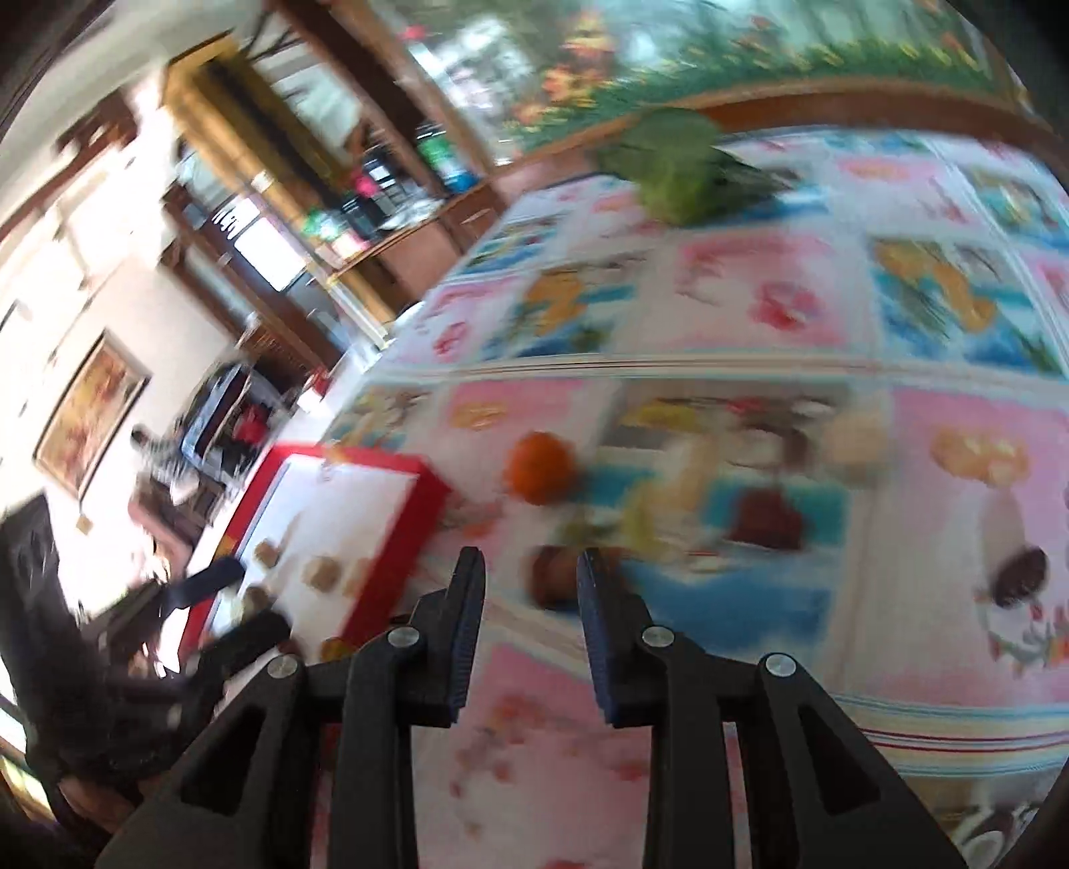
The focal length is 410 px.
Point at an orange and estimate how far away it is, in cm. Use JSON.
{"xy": [540, 466], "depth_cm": 17.8}
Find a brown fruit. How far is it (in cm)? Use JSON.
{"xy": [552, 575], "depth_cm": 15.6}
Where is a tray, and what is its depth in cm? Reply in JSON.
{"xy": [395, 535], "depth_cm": 20.5}
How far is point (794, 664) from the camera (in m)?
0.062
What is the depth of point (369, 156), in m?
1.326
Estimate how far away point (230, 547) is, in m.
0.326
